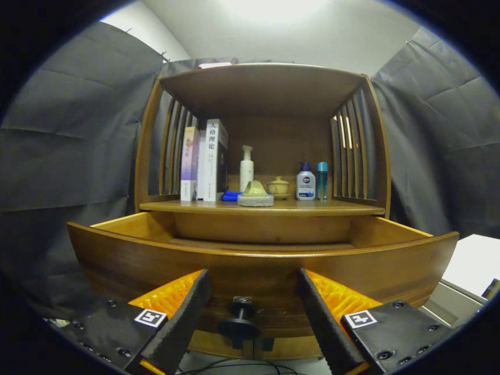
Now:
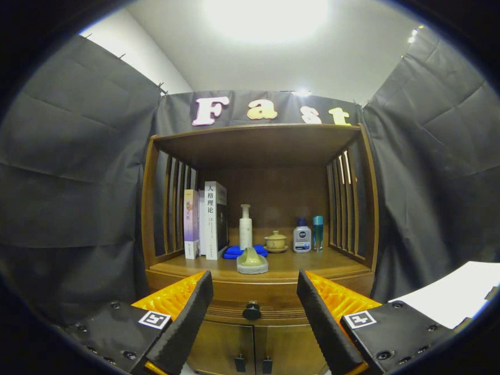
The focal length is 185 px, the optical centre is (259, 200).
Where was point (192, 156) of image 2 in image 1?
[195, 101]
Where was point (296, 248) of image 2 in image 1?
[299, 195]
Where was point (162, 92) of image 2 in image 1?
[164, 60]
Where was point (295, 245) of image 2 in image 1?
[299, 191]
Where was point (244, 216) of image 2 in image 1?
[246, 158]
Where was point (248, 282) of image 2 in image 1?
[251, 213]
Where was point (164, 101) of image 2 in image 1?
[166, 67]
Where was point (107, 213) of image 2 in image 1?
[102, 169]
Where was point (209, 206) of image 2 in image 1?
[211, 142]
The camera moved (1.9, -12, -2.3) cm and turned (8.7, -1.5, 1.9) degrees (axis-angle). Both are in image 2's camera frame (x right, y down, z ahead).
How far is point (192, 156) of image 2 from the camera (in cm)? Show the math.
In image 1: (195, 101)
Lens distortion: too large to triangulate
Estimated depth ≈ 57.1 cm
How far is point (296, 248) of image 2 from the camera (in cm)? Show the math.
In image 1: (299, 195)
Lens distortion: too large to triangulate
Estimated depth ≈ 60.3 cm
